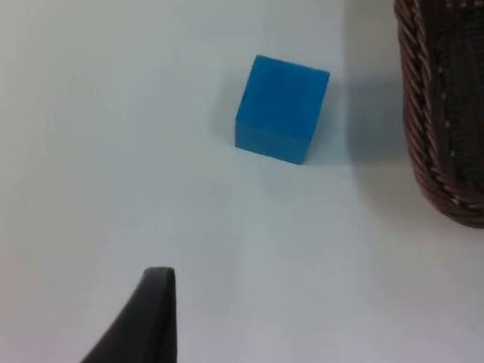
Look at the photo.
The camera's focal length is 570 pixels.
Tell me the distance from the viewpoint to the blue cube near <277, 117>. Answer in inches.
About 13.8 inches.
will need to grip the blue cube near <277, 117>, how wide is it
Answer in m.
About 0.047 meters.
